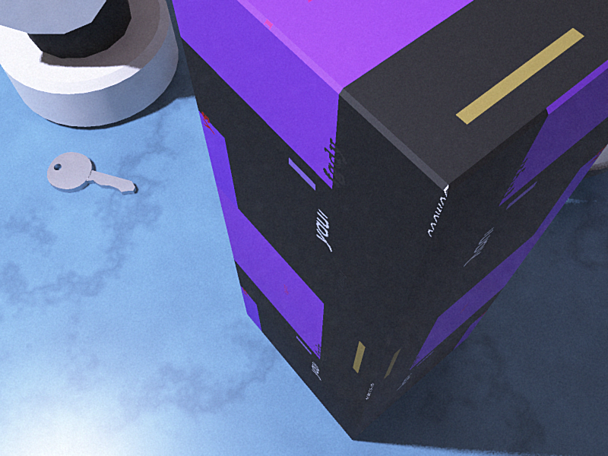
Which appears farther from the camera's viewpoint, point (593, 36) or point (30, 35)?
point (30, 35)

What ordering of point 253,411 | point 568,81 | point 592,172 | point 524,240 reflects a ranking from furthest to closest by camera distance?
point 592,172, point 253,411, point 524,240, point 568,81

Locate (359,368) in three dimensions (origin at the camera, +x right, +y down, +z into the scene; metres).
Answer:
(0.016, 0.041, 0.188)

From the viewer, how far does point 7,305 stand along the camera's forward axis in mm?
301

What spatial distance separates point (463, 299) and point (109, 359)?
17.3cm

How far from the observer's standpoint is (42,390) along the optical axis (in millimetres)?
282

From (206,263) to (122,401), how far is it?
0.240ft

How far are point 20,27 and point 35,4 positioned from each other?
0.02m

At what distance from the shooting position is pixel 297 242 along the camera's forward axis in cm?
16.2

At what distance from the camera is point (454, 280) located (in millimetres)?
149

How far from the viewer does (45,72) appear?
0.32 m

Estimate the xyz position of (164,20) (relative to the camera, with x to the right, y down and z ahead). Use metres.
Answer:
(-0.073, -0.109, 0.338)

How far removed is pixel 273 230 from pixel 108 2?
0.19 meters

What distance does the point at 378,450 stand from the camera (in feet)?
0.89

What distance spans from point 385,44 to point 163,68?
26.3 centimetres

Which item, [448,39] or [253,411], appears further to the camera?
[253,411]

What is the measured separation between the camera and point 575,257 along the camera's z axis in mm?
311

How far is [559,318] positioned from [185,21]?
9.19 inches

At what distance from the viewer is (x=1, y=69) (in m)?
0.37

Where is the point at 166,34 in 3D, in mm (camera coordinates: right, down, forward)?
(-72, -101, 336)

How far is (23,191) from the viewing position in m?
0.33

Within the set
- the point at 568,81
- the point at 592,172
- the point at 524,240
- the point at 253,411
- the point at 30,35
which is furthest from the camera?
the point at 30,35

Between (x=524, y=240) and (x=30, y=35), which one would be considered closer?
(x=524, y=240)
